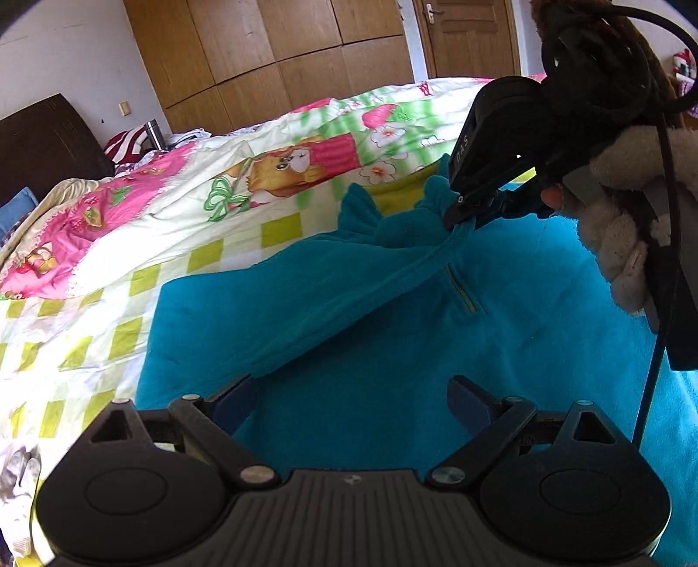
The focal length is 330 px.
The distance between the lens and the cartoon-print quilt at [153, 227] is 17.7 inches.
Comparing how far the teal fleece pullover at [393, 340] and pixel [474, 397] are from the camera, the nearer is pixel [474, 397].
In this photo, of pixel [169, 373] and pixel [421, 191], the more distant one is pixel [421, 191].
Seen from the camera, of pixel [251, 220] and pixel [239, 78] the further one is pixel [239, 78].
